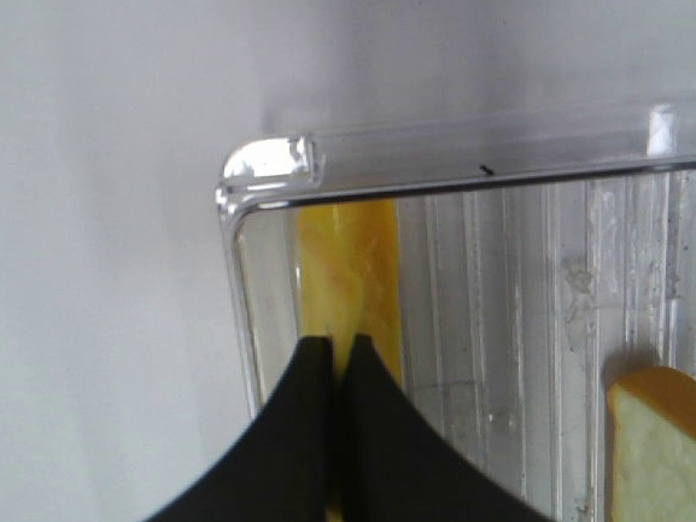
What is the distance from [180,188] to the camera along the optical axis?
0.168 metres

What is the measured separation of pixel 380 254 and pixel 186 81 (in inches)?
2.83

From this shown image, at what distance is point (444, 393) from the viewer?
189 millimetres

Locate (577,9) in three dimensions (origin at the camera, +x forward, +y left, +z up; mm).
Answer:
(157, -61, 67)

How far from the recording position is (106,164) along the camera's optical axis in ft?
0.541

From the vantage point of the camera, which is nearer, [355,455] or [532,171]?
[355,455]

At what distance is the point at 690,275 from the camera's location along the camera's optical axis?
0.180m

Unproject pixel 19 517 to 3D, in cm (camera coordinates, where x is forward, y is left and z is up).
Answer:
(19.8, 10.7, -8.3)

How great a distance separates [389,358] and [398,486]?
0.109 metres

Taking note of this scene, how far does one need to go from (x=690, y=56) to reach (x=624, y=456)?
0.115m

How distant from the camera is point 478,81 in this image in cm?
16.2

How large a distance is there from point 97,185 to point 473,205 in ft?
0.353

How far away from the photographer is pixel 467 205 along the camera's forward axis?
6.77 inches

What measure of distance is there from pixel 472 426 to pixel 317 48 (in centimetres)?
12.4

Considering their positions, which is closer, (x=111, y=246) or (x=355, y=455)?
(x=355, y=455)

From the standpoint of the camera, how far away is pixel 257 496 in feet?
0.225

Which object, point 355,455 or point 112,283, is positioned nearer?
point 355,455

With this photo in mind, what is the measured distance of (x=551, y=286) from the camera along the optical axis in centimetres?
18.0

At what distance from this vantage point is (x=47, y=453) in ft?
0.627

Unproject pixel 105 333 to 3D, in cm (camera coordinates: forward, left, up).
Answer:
(18.0, 7.3, -2.2)

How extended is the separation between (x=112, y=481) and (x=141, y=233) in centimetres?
8.3
